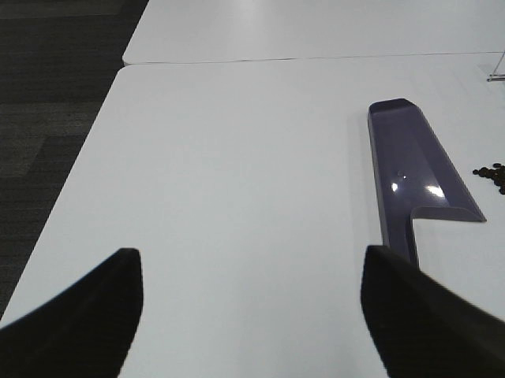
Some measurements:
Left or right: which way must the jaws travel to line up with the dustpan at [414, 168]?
Right, I think.

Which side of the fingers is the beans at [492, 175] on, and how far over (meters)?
0.290m to the right or so.

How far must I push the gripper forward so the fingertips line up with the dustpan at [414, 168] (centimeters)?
It's 33.3cm.

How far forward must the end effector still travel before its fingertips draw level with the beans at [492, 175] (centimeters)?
The beans at [492, 175] is 32.7cm ahead.

